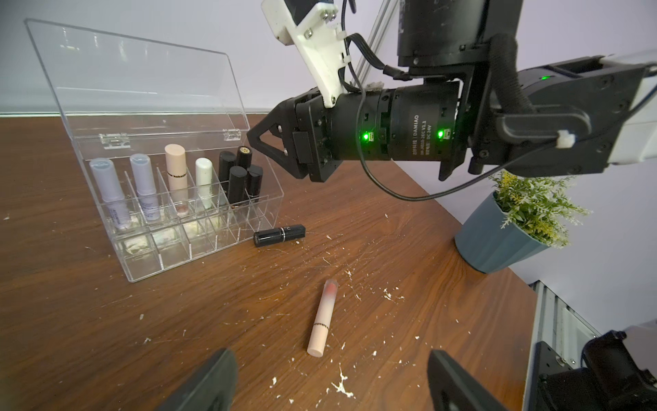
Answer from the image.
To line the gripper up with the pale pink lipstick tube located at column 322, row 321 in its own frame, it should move 8 mm to the left and 133 mm down.
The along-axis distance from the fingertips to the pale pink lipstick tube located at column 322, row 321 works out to 134 mm.
